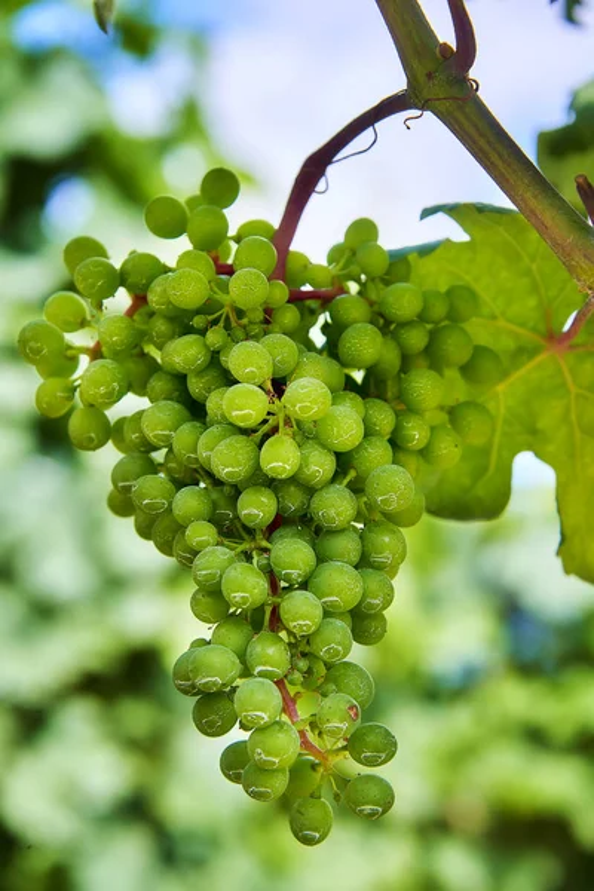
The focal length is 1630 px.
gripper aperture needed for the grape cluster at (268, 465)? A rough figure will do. 0.08 m
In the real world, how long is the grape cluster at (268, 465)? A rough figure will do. 0.14 m
